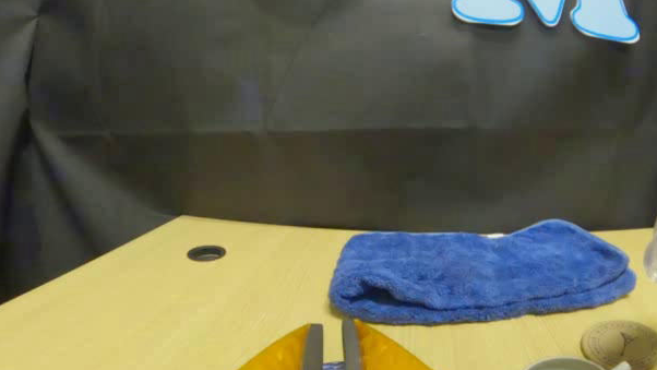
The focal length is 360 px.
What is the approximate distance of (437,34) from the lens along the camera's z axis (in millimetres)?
490

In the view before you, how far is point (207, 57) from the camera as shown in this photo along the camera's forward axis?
1.791ft

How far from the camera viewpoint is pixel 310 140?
561 millimetres

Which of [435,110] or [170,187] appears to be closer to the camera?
[435,110]

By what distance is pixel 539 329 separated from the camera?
0.873 ft

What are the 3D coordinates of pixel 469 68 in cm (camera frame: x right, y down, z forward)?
(22.4, -20.8, 49.2)

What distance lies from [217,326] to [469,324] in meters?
0.241

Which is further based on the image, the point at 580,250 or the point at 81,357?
the point at 580,250

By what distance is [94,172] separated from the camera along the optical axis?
1.942 feet

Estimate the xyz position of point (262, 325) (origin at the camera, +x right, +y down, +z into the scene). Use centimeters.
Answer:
(-6.3, 15.3, 30.5)

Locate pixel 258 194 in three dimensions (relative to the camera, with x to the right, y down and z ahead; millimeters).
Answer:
(-123, 20, 599)

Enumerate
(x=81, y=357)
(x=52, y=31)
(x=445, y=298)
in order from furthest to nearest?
(x=52, y=31) → (x=445, y=298) → (x=81, y=357)

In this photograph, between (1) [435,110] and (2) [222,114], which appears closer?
(1) [435,110]

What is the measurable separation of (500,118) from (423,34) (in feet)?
0.641

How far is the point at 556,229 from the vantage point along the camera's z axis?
0.418 meters

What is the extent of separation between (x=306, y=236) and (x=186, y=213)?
256 millimetres

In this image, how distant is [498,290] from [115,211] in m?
0.672

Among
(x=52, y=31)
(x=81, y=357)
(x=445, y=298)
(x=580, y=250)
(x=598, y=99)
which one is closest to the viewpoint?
(x=81, y=357)

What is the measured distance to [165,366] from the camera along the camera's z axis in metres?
0.228

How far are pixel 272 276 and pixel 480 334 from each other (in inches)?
9.93

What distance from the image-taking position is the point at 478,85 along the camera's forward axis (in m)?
0.496

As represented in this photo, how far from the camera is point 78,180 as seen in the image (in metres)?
0.573

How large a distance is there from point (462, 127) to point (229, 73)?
397mm
